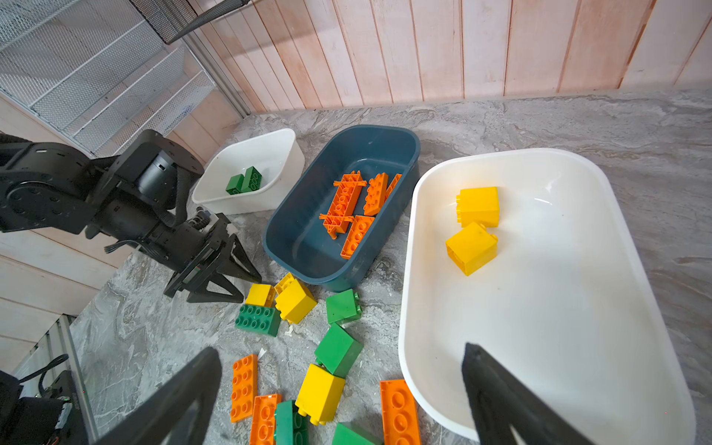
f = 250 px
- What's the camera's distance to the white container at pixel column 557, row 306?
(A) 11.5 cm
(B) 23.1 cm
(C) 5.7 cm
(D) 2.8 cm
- B
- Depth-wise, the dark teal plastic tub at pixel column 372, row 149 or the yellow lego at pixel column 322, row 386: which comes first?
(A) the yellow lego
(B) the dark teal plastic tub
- A
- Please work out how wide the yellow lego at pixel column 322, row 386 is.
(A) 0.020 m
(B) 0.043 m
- B
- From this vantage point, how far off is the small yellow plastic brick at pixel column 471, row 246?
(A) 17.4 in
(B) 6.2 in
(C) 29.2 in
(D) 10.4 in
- D
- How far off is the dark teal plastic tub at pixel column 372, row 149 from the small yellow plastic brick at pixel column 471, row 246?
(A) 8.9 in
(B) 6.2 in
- A
